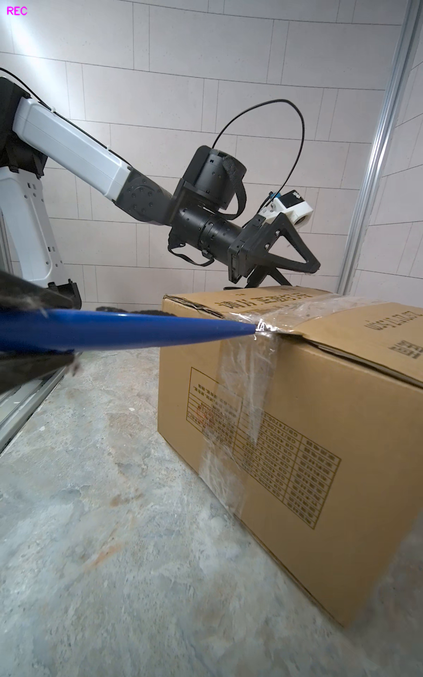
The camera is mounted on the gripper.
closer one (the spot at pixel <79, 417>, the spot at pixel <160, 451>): The spot at pixel <160, 451>
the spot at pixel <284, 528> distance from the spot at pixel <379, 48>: 108.6 cm
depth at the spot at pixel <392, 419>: 11.9 cm
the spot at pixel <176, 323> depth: 10.3 cm
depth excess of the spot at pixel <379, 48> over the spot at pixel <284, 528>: 46.0 cm
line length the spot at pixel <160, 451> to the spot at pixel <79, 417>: 12.5 cm
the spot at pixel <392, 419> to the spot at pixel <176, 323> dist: 11.3 cm
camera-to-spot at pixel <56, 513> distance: 22.0 cm
